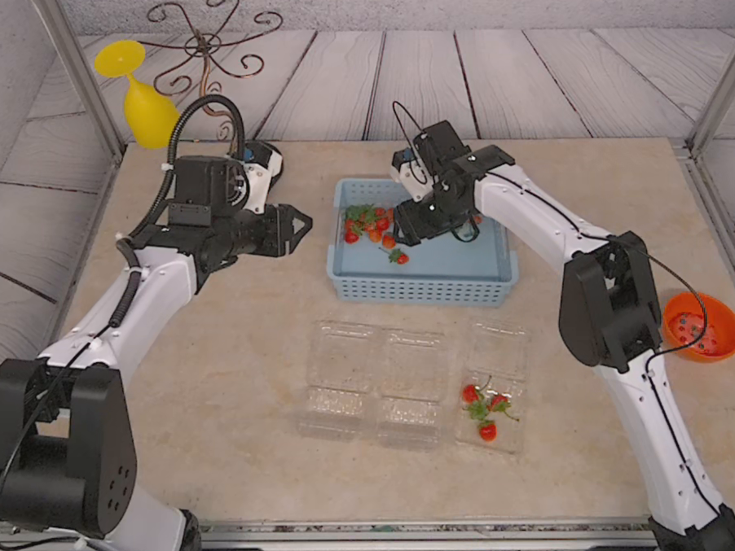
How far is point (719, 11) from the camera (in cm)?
104.9
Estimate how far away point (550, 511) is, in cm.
80.3
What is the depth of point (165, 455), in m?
0.851
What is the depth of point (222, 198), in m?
0.726
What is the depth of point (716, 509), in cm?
65.5
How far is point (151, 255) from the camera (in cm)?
61.2
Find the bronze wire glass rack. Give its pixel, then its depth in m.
(206, 46), 0.939 m
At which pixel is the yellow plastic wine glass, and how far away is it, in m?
(145, 110), 0.954 m
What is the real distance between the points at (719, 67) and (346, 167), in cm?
71.8
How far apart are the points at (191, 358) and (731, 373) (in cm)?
81.6
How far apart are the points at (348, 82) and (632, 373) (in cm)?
72.1
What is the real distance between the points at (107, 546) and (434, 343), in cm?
52.8
